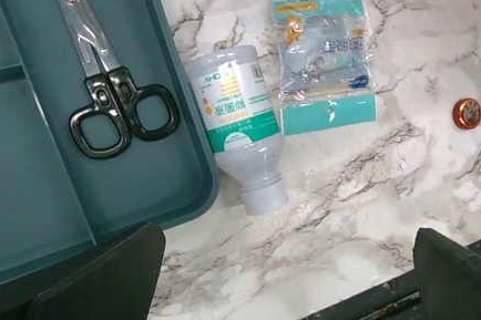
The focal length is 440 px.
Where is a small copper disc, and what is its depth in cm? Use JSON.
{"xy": [468, 110], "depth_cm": 35.8}
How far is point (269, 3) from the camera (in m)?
0.294
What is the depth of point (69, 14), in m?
0.245
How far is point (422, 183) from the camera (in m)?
0.355
